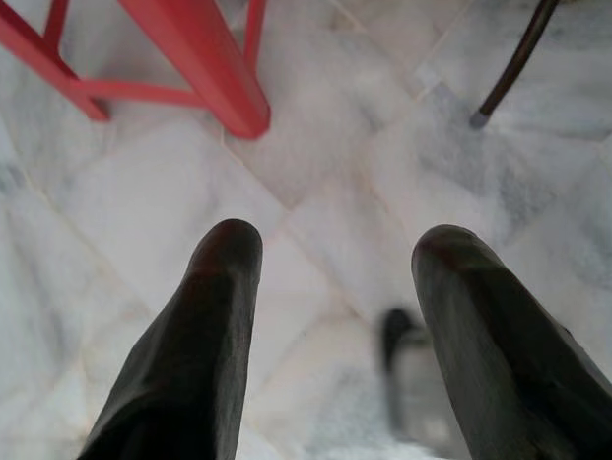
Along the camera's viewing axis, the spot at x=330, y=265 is 66 cm out.
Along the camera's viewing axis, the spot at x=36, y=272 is 71 cm out.
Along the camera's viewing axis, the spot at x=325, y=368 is 65 cm out.
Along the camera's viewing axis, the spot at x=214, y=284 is 7 cm out.
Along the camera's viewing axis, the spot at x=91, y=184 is 71 cm out.
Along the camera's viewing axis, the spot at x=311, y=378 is 65 cm out.
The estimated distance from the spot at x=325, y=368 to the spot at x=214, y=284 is 62 cm.
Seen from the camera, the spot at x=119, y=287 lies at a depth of 69 cm.
